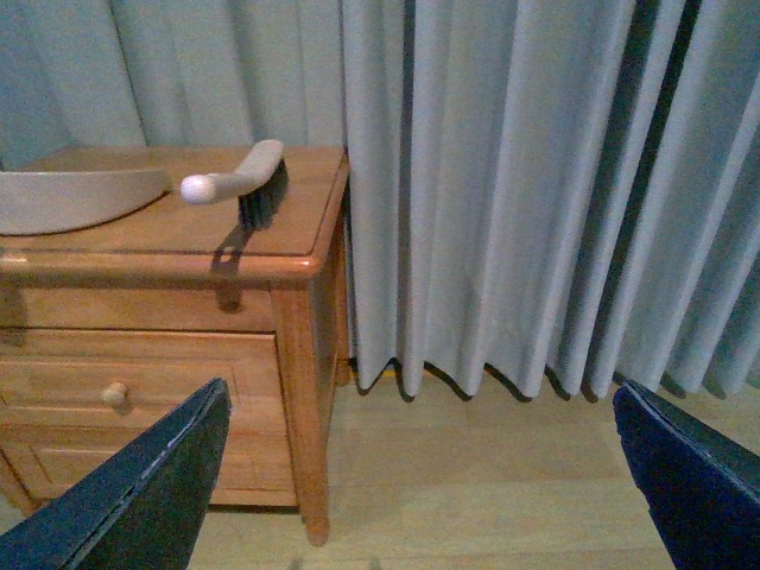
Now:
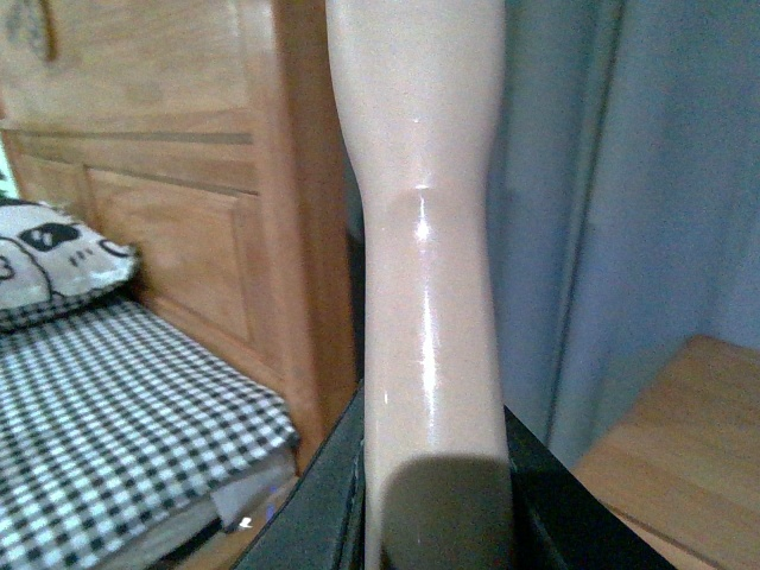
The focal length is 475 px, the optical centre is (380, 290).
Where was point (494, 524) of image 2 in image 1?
on the gripper
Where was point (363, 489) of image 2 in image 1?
on the gripper
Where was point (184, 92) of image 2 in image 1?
out of view
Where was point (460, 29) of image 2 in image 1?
out of view
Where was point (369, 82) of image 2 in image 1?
out of view
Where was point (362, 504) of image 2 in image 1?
on the gripper
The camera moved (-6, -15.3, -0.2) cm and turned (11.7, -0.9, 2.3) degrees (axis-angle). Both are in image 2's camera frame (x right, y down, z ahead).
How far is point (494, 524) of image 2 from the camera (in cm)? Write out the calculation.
In image 1: it moves with the camera, so can't triangulate
Depth ≈ 6.8 cm
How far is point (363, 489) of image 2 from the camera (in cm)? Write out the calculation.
In image 1: it moves with the camera, so can't triangulate
Depth ≈ 7.1 cm
